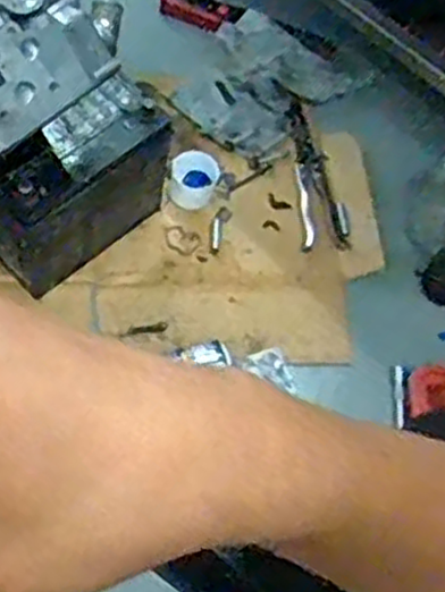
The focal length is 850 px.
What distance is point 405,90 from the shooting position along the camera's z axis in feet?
4.031

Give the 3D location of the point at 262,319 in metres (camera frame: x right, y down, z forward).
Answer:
(0.053, 0.030, 1.145)

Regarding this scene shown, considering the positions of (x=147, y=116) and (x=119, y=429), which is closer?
(x=119, y=429)

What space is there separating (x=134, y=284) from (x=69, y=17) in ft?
1.305

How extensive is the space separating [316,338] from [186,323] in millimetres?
173

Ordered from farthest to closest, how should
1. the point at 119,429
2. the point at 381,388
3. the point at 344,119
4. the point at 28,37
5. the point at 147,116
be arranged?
the point at 344,119, the point at 381,388, the point at 147,116, the point at 28,37, the point at 119,429

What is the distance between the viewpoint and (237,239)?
3.893ft

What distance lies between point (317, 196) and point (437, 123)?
20.3cm

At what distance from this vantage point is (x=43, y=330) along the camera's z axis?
9.10 inches

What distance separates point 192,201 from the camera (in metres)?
1.186

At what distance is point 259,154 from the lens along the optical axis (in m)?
1.249

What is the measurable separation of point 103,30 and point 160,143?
0.271m

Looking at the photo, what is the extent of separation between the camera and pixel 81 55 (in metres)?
0.857

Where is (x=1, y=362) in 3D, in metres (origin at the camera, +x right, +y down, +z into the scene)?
(-0.057, 0.017, 0.213)

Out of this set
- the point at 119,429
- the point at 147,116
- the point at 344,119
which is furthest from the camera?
the point at 344,119

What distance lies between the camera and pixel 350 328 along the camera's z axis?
116.9cm

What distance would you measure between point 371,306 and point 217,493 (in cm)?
98.0

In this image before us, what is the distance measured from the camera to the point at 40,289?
1.097 meters

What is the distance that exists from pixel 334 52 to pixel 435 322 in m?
0.424

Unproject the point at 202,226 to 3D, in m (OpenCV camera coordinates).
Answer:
(-0.028, -0.098, 1.178)

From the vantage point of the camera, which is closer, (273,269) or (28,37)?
(28,37)

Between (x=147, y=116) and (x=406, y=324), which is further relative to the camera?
(x=406, y=324)

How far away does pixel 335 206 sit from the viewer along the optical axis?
1.219m
